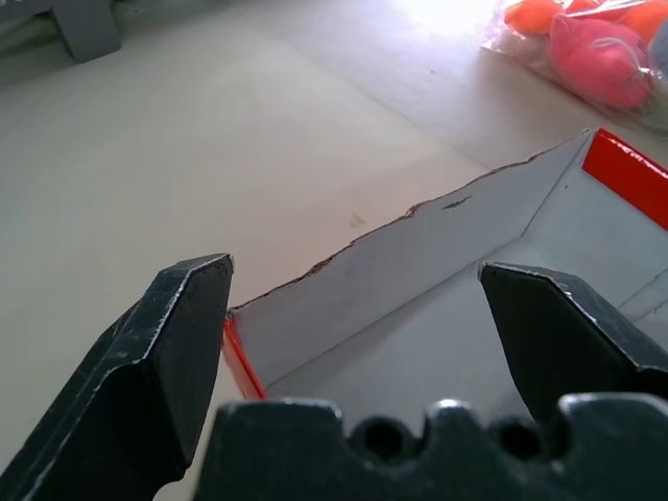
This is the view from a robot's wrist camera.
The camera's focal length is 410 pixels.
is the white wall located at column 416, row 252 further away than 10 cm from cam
Yep
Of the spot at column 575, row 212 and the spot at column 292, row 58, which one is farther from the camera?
spot at column 292, row 58
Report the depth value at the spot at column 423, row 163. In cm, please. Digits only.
27.5
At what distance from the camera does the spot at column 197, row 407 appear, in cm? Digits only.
7.3
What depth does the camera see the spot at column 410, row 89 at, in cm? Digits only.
32.6
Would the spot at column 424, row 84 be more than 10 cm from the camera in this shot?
Yep
